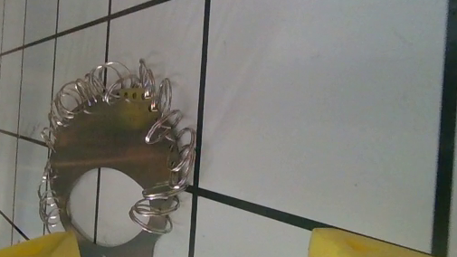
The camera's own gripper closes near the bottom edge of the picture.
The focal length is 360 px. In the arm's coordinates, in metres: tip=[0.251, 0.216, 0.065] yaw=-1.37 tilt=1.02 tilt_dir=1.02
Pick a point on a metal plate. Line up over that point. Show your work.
Metal plate: pixel (104, 138)
Where the gripper would land: (308, 226)
Gap right in the image ≈ -0.147 m
Gap up in the image ≈ 0.044 m
Image right, in the arm's axes = (cos(yaw), sin(yaw)) = (cos(-1.37), sin(-1.37)) = (0.199, -0.980)
Image up, in the arm's axes = (-sin(yaw), cos(yaw)) = (0.980, 0.199)
Move = gap right × image right + gap up × image up = -0.147 × (0.199, -0.980) + 0.044 × (0.980, 0.199) = (0.014, 0.153) m
Target = tip + move = (0.251, 0.216) + (0.014, 0.153) = (0.265, 0.369) m
Length of the move = √(0.014² + 0.153²) = 0.154 m
Lined up already (within 0.02 m)? 0.154 ≥ 0.02, so no
